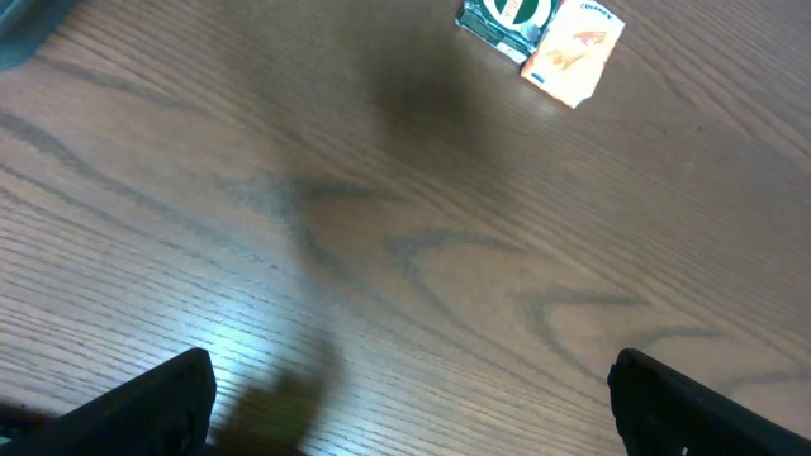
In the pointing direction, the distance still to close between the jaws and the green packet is 25.6 cm.
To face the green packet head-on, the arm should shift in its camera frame up.
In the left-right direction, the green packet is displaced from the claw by 7.2 cm to the right.
